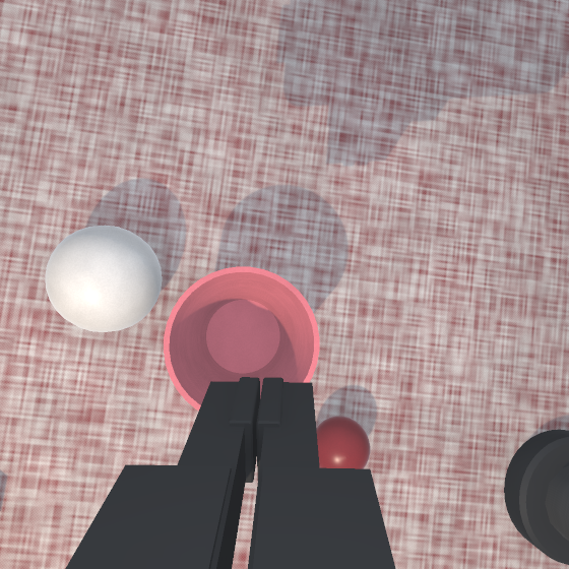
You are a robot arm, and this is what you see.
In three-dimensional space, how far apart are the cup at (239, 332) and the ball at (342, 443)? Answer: around 10.1 cm
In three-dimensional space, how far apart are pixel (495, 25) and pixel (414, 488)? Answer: around 36.9 cm
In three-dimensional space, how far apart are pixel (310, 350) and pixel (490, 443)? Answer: around 18.1 cm
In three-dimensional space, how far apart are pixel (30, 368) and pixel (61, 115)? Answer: around 18.0 cm
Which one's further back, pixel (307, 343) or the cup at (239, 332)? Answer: the cup at (239, 332)
